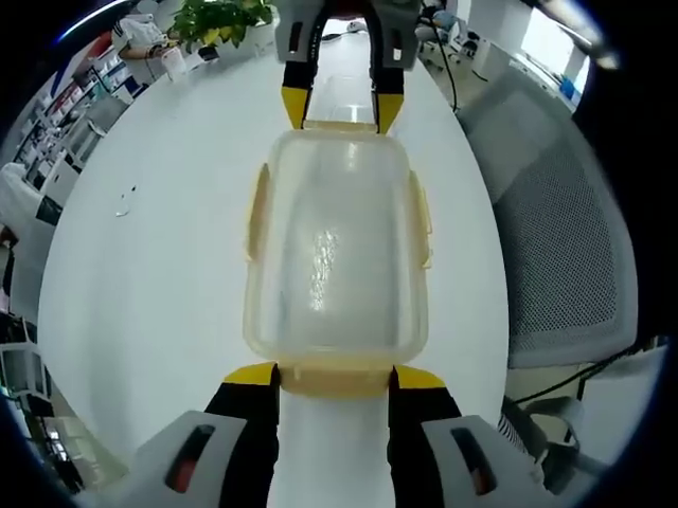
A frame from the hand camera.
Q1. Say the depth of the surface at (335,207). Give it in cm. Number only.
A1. 17.1

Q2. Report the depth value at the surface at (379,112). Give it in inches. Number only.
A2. 5.6

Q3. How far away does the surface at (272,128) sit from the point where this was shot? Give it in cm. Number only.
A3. 29.5

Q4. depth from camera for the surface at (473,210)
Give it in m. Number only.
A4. 0.243

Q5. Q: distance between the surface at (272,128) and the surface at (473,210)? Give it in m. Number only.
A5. 0.312

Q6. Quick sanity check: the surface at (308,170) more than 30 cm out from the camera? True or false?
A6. False.

